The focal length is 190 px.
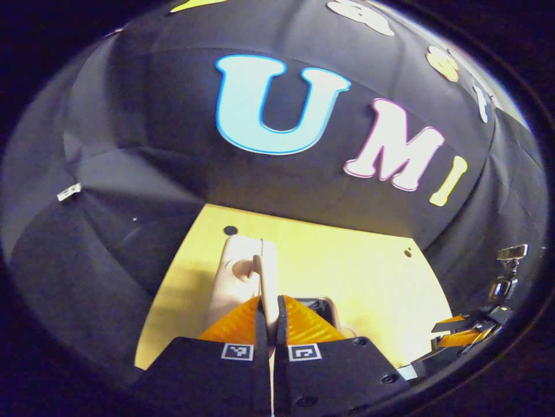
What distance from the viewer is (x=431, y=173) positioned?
55.7 cm

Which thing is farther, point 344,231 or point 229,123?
point 344,231

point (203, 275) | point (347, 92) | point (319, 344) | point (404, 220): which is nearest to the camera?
point (319, 344)

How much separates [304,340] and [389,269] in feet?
2.52

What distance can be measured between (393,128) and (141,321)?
1322 millimetres

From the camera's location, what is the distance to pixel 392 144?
1.578ft

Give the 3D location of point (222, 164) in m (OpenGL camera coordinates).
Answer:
(-0.165, 0.148, -0.530)

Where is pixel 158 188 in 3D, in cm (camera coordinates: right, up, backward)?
(-43.6, 8.6, -58.6)

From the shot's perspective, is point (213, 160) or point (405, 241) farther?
point (405, 241)

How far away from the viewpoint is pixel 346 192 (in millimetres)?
619

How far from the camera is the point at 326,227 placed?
0.80m

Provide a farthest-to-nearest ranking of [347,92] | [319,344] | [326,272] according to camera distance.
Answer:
[326,272] → [347,92] → [319,344]

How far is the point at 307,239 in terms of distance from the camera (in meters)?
0.71

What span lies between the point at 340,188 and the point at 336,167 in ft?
0.31

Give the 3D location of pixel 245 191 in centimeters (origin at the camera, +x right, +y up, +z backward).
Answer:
(-10.6, 6.5, -62.3)

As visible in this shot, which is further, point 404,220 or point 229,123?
point 404,220

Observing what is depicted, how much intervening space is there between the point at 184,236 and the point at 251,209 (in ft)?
1.27

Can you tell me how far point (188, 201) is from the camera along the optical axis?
0.70 metres

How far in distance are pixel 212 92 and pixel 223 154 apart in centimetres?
20.6

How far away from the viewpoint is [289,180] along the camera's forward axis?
1.901 feet

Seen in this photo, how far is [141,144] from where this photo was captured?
43.4cm

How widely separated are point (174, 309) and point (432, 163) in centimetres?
100.8

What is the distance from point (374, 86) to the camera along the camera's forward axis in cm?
36.0
